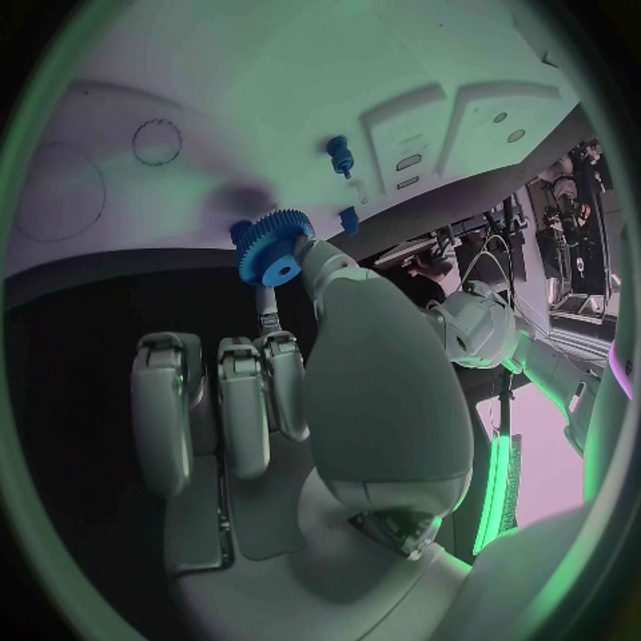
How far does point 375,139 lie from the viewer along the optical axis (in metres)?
0.091

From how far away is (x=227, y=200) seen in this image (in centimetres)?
11.2

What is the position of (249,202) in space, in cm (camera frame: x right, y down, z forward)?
(-5.2, -7.4, 12.5)

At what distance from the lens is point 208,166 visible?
7.7 centimetres

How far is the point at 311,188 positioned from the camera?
0.459 ft

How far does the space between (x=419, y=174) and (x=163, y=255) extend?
0.257 meters

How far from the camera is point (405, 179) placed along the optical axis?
14.7 centimetres

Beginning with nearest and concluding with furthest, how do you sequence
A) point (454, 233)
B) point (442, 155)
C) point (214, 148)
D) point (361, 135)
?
point (214, 148)
point (361, 135)
point (442, 155)
point (454, 233)

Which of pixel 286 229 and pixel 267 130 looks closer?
pixel 267 130

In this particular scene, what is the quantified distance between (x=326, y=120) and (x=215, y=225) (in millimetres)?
109

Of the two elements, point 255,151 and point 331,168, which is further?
point 331,168

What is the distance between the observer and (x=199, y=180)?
8.2 cm

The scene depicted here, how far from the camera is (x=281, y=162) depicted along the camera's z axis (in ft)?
0.324

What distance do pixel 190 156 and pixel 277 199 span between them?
8.0cm

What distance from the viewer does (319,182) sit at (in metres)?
0.135

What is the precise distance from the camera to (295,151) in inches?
3.73

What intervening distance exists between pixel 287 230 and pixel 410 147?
4.20 inches

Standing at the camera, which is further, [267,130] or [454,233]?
[454,233]

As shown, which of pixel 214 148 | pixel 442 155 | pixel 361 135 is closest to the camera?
pixel 214 148

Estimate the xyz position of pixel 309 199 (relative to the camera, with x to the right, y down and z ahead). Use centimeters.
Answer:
(-0.6, -9.0, 15.5)

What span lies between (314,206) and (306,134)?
8.7cm

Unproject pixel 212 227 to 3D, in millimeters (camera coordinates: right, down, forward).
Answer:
(-88, -63, 133)

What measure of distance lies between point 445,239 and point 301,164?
54.55 inches
